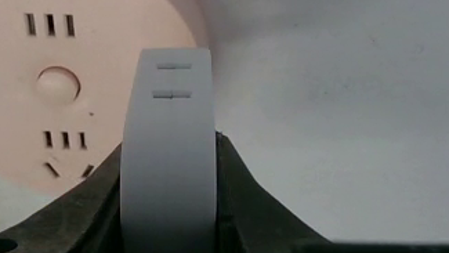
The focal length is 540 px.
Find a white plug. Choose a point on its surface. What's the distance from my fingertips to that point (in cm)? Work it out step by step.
Where the fingertips would meet: at (177, 147), depth ~ 14.9 cm
White plug: at (170, 206), depth ~ 9.0 cm
Forward = object depth - fingertip depth = 9.0 - 14.9 = -5.9 cm
Right of the fingertips ~ 0.1 cm
Down from the fingertips ~ 0.2 cm
Total distance = sqrt(forward**2 + right**2 + down**2) = sqrt((-5.9)**2 + 0.1**2 + 0.2**2) = 5.9 cm
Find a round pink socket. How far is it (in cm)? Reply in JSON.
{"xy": [55, 62], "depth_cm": 17.7}
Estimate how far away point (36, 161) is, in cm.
19.9
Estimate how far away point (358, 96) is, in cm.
21.3
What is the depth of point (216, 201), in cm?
9.5
